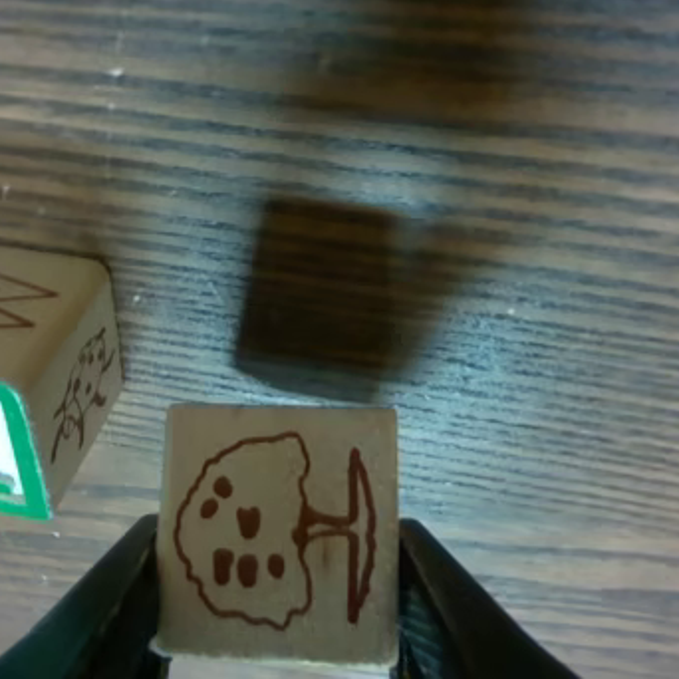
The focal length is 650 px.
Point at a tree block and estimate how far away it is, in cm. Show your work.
Location: (276, 539)
Endpoints: (159, 533), (398, 538)
Size in pixels = √((398 - 159)² + (538 - 533)²) = 239 px
Physical size ≈ 3.0 cm
Depth = focal length · physical size / size in pixels = 650 · 3.0 / 239 = 8.2 cm
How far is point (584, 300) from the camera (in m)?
0.093
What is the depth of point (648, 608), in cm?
13.2
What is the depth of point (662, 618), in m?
0.134
